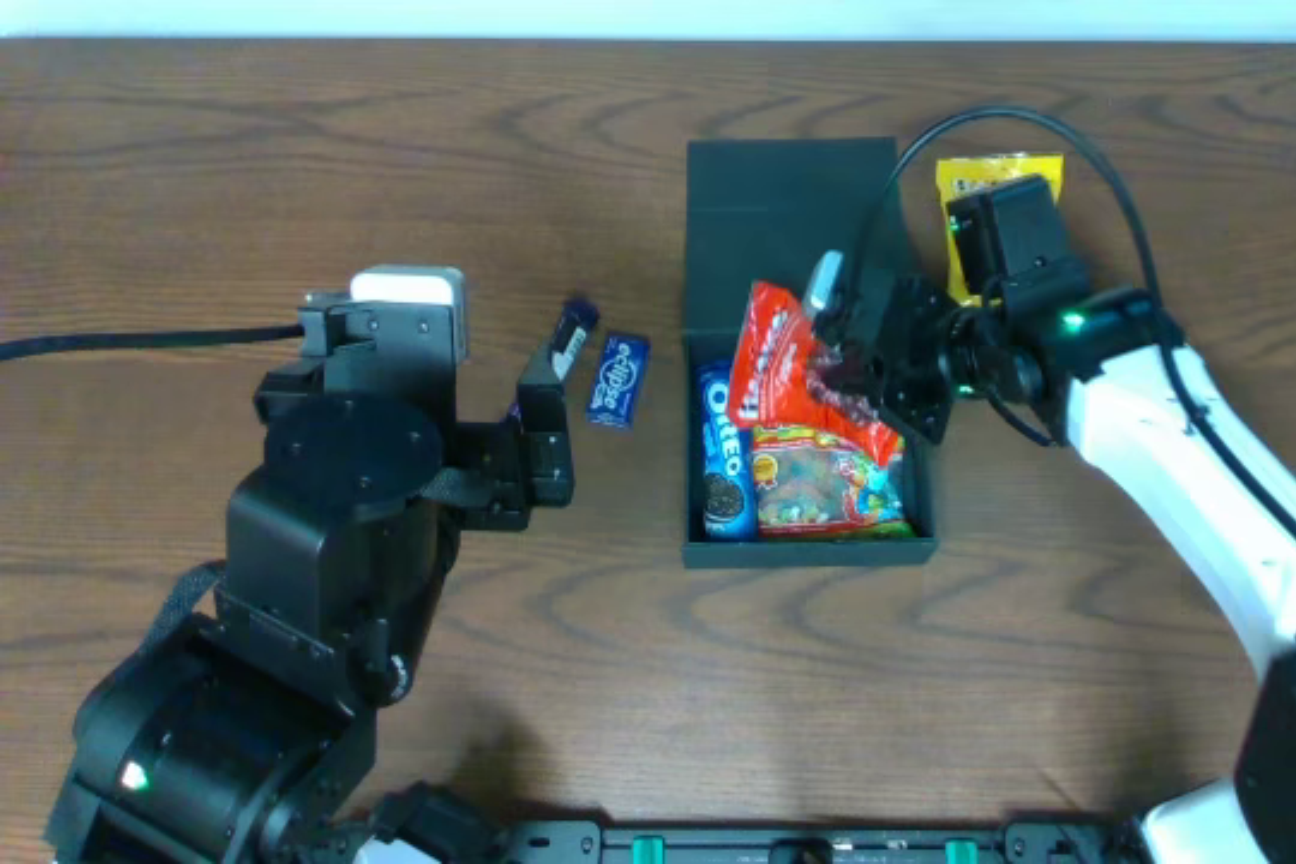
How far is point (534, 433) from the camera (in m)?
0.508
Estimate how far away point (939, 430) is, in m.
0.736
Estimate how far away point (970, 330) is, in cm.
69.3
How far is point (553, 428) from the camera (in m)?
0.510
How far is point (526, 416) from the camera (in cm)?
50.6
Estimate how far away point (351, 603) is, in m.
0.383
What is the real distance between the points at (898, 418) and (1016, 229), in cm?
15.0
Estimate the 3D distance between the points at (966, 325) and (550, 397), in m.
0.299
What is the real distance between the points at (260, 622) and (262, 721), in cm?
3.3
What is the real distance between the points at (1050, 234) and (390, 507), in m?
0.411
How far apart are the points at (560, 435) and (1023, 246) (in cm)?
28.7
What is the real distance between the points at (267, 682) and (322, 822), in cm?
5.4
